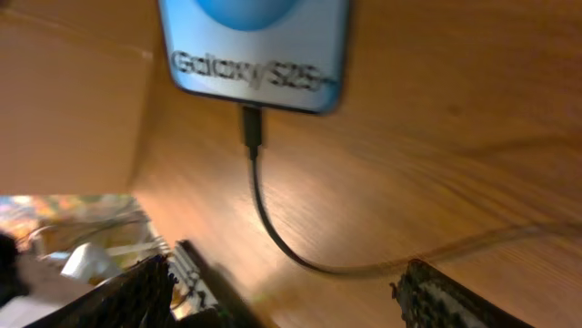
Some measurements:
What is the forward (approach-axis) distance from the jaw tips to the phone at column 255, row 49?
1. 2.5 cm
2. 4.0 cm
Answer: 2. 4.0 cm
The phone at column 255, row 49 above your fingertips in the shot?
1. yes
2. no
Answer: 1. yes
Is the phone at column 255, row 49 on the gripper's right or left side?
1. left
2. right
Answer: 1. left
